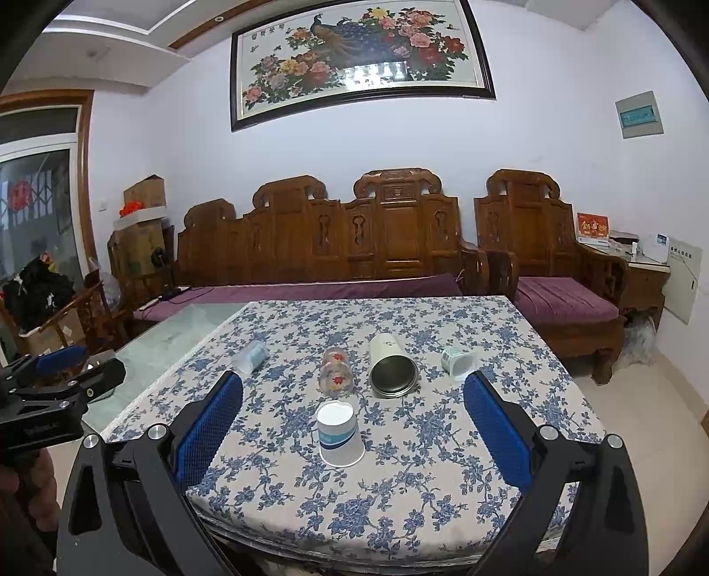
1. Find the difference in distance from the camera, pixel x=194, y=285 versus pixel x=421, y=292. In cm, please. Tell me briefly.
Estimated 59cm.
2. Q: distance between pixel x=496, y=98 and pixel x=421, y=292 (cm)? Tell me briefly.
Around 136cm, point to point.
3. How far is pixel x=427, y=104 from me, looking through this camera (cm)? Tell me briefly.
Estimated at 132cm.
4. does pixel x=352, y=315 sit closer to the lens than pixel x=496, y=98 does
Yes.
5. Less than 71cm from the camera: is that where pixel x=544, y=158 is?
No.
